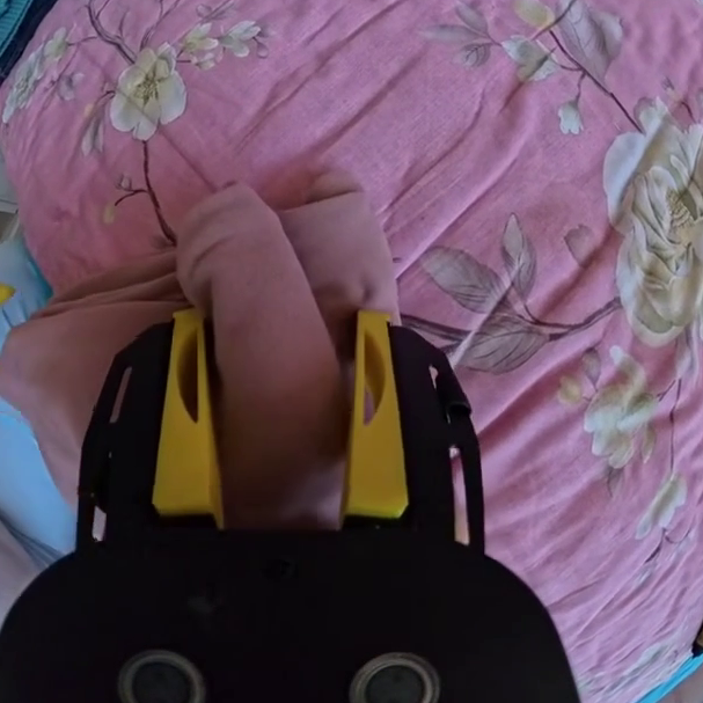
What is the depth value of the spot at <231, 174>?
15.0 centimeters
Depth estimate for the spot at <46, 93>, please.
15.3 centimeters
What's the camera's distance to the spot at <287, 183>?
14.9 centimeters
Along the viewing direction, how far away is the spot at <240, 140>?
14.7 centimeters
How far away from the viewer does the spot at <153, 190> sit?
15.6 centimeters
